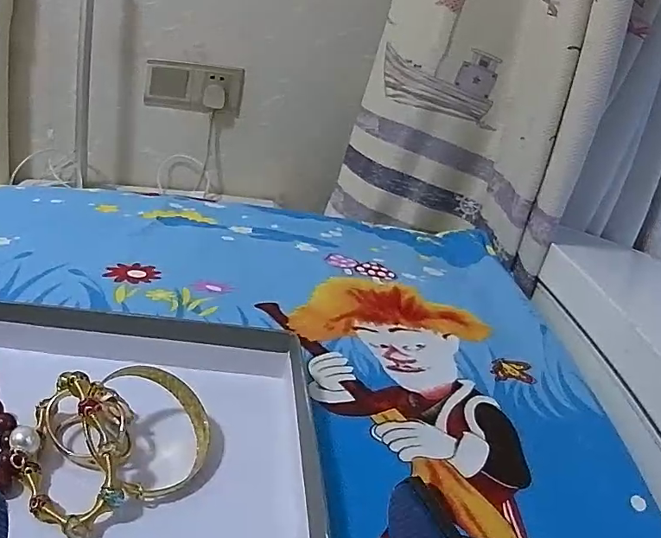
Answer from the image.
Query: camera to the spot at pixel 638,156 distance pls
Result: about 51.8 centimeters
Query: camera to the spot at pixel 536,446 distance pls
Result: about 30.8 centimeters
Query: camera to the spot at pixel 518,175 distance pls
Result: about 52.7 centimeters
Query: camera to the spot at pixel 606,250 distance pls
Result: about 52.0 centimeters
